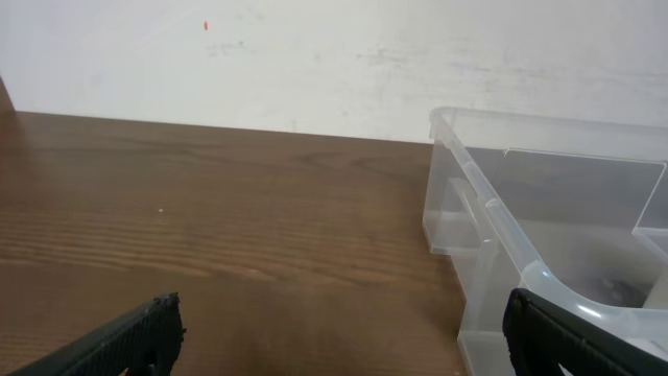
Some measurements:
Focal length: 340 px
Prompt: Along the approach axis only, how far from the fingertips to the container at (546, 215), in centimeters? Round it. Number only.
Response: 29

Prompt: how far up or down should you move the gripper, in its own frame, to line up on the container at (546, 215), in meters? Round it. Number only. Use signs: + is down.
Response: 0.14

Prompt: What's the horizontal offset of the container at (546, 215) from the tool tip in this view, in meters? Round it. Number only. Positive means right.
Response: 0.26

